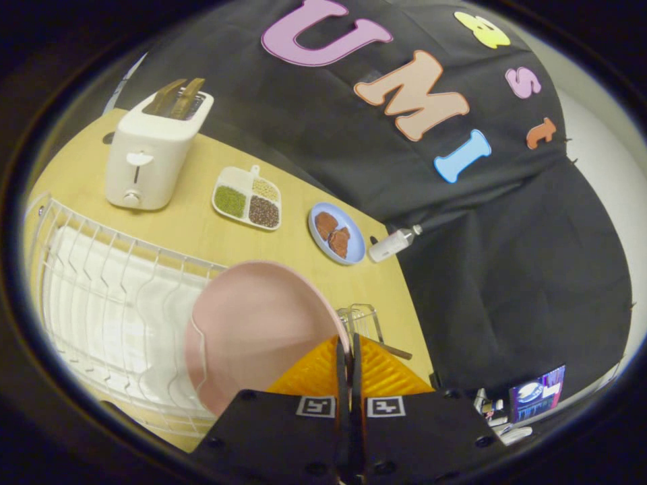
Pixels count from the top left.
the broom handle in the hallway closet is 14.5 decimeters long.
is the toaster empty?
no, there's something brown sticking out of the top of it.
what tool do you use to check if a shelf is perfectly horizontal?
a spirit level
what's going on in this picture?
a gripper is holding a pink dish by a white dish rack on a light wooden table, with a toaster, a divided tray of grains or beans and a blue plate of brown food nearby, and big colorful letters on a black cloth behind.
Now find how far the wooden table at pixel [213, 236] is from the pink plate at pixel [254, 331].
approx. 25.9 centimeters
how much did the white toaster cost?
i can't tell what it cost just from the photo.
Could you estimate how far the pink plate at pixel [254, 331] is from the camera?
approx. 20.2 centimeters
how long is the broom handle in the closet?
14.5 decimeters
